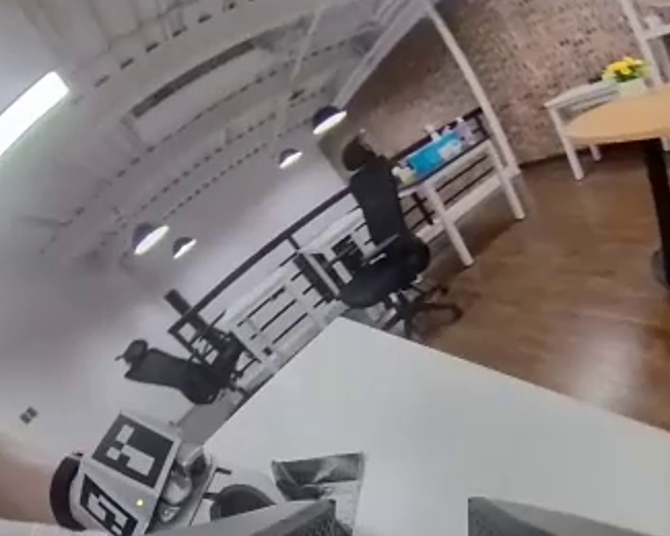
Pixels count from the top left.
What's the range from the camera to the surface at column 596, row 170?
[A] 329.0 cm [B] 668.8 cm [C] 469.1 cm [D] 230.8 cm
D

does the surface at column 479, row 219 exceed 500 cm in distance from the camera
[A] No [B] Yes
A

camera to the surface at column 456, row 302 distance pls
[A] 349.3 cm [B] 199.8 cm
B

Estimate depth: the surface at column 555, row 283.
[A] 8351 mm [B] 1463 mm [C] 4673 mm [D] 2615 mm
B

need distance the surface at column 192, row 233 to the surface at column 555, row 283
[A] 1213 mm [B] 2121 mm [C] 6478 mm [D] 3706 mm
C

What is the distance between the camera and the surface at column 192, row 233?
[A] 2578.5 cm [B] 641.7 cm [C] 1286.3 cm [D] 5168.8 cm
B

